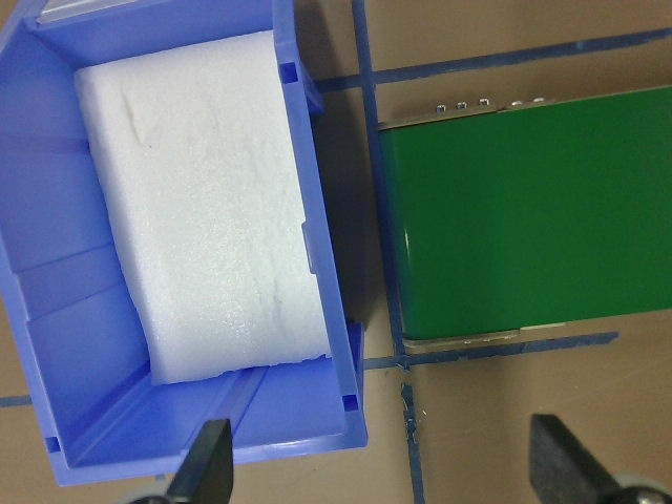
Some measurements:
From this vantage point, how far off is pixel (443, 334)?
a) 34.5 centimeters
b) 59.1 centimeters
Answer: a
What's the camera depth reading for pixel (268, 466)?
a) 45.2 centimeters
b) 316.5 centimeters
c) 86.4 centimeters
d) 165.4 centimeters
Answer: a
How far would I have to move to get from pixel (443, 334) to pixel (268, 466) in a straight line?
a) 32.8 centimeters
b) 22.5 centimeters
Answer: b
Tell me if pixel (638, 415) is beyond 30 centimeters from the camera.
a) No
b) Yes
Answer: b
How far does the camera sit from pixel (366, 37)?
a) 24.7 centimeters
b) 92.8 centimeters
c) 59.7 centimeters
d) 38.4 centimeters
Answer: d
